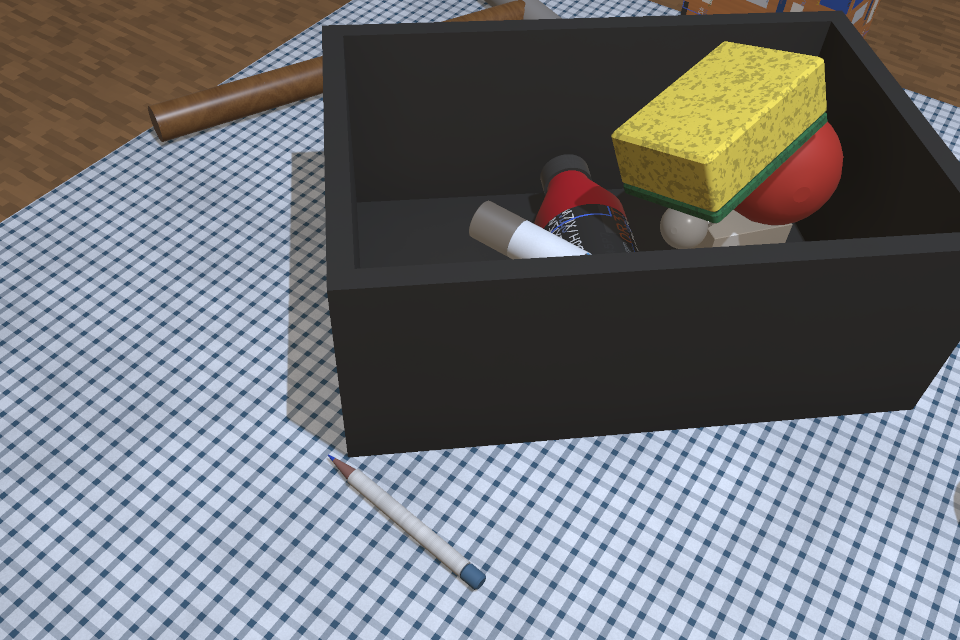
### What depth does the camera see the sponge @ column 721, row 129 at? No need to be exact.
Around 408 millimeters

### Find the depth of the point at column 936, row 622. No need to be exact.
Around 393 millimeters

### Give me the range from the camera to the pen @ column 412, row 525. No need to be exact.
Around 405 millimeters

